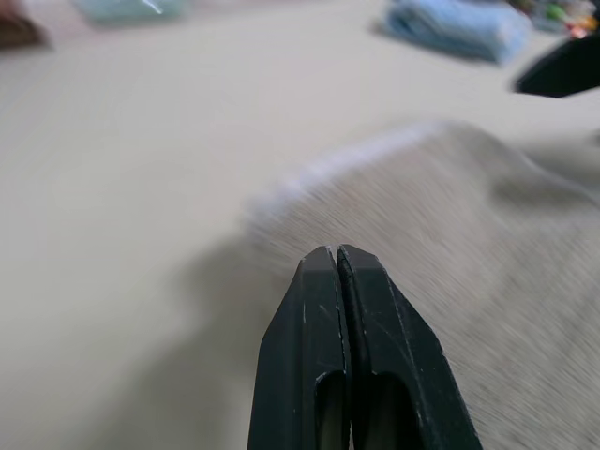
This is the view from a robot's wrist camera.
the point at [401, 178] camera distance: 6 inches
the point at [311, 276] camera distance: 3 inches
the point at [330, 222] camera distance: 5 inches
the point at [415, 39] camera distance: 18 inches
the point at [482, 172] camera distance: 7 inches
